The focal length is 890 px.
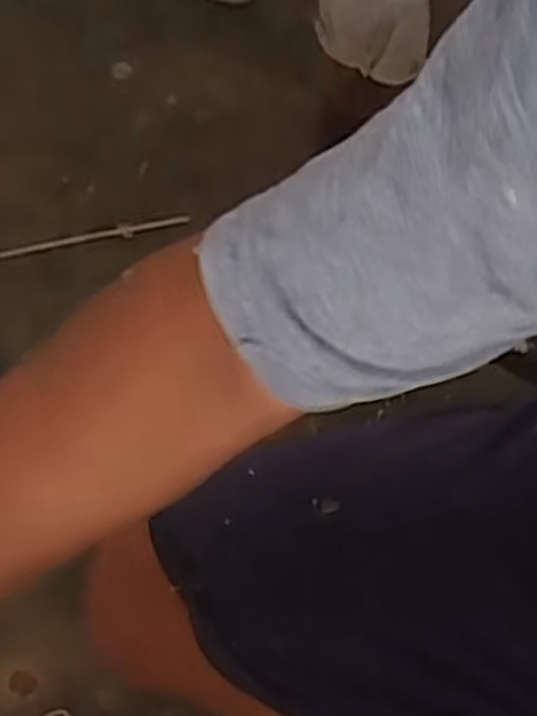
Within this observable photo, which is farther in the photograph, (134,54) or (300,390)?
(134,54)

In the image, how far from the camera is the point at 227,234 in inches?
13.08

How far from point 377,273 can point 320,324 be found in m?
0.031

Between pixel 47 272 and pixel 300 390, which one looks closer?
pixel 300 390

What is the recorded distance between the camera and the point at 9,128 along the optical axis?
994 millimetres

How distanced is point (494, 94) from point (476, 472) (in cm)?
27.7

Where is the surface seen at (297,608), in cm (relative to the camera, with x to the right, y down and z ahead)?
(1.6, 13.6, 47.3)

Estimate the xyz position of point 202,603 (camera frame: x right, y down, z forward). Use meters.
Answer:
(-0.036, 0.133, 0.474)

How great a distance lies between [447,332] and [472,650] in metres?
0.243

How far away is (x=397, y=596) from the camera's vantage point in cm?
47.0

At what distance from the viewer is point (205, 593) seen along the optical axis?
1.558 feet

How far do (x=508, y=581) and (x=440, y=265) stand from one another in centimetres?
25.3

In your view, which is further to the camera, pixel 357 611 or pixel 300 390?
pixel 357 611

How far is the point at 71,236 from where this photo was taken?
3.088 feet

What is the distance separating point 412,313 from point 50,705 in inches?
23.99

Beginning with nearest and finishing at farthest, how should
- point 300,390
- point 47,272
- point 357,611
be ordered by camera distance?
point 300,390, point 357,611, point 47,272

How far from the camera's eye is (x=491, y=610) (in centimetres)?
46.7

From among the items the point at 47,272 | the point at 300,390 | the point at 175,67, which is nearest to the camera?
the point at 300,390

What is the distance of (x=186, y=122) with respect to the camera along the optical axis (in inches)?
39.47

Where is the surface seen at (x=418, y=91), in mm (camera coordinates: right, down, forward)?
(46, -81, 276)

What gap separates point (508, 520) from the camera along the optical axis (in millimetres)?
467

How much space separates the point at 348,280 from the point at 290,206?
0.127 feet

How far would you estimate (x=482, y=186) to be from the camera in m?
0.257
